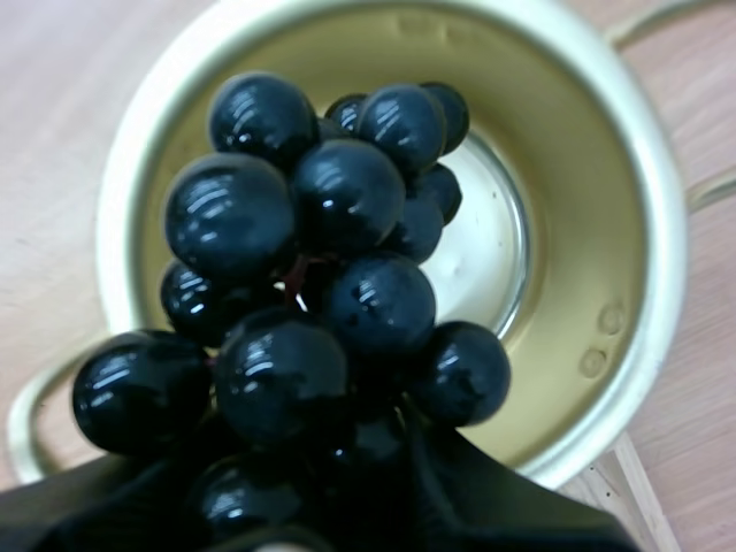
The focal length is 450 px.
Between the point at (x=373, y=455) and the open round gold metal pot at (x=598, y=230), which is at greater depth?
the open round gold metal pot at (x=598, y=230)
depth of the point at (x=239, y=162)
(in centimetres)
roughly 7.7 centimetres
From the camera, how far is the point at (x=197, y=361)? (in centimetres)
roughly 8.4 centimetres
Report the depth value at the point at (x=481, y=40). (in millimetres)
roughly 124 millimetres
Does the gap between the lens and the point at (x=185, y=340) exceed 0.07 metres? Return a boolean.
true
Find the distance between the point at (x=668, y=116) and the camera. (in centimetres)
roughly 18.5 centimetres
